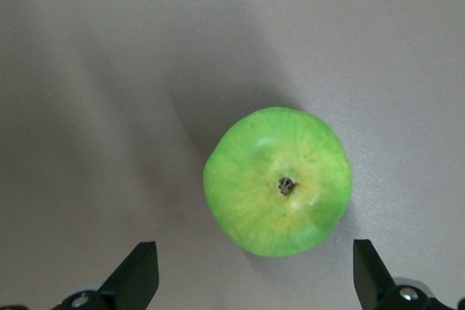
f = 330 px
Fingertips to the apple seen at (278, 173): how far, in mm? Return JSON.
=> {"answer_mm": 41}
